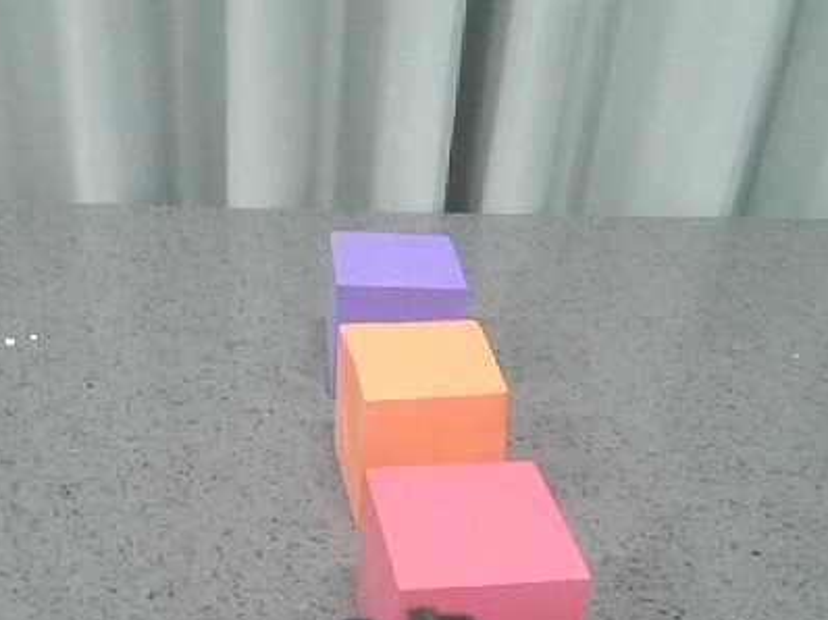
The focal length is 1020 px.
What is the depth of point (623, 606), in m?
0.385
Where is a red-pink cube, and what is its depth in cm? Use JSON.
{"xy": [462, 539], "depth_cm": 31.5}
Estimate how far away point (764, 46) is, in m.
0.666
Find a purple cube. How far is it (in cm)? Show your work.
Location: (392, 275)
Endpoints: (331, 313), (467, 313)
Size in the image = 467 - 331 = 136 px
Actual size: about 6.3 cm
Distance from the camera = focal length * actual size / size in the image = 1020 * 6.3 / 136 = 47.2 cm
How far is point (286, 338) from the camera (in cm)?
53.5
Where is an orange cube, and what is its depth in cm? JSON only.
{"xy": [425, 396], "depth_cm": 38.1}
